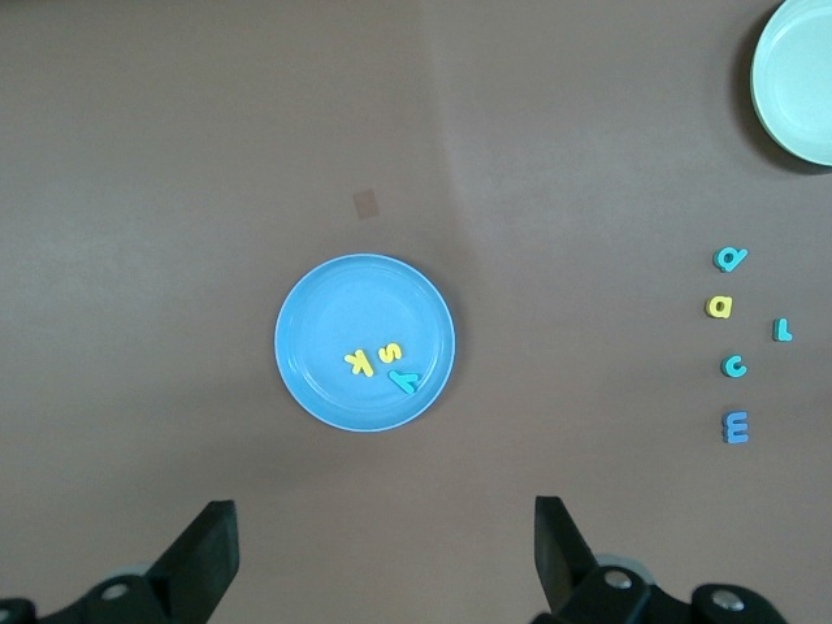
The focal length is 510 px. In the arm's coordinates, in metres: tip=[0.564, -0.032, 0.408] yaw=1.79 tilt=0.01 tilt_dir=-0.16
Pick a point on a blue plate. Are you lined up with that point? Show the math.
Blue plate: at (365, 302)
Spot straight below the gripper: (413, 336)
Error right in the image ~ -0.052 m
Error up in the image ~ 0.040 m
Image right, in the arm's axes = (cos(yaw), sin(yaw)) = (cos(1.79), sin(1.79)) = (-0.217, 0.976)
Image up, in the arm's axes = (-sin(yaw), cos(yaw)) = (-0.976, -0.217)
Move = error right * image right + error up * image up = -0.052 * (-0.217, 0.976) + 0.040 * (-0.976, -0.217) = (-0.028, -0.059) m
Target = tip + move = (0.564, -0.032) + (-0.028, -0.059) = (0.536, -0.091) m
Length of the move = sqrt((-0.028)**2 + (-0.059)**2) = 0.065 m
Lined up (within 0.02 m)? 0.065 >= 0.02, so no
